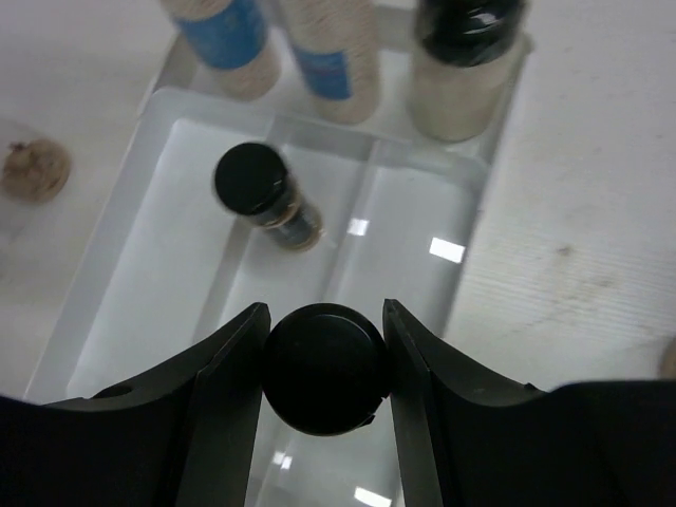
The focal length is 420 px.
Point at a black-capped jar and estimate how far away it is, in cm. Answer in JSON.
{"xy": [255, 185], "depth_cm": 21.6}
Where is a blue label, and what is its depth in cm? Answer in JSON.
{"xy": [228, 39], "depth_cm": 28.3}
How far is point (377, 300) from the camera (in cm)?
29.8
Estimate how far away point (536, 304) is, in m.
0.283
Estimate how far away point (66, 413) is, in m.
0.042
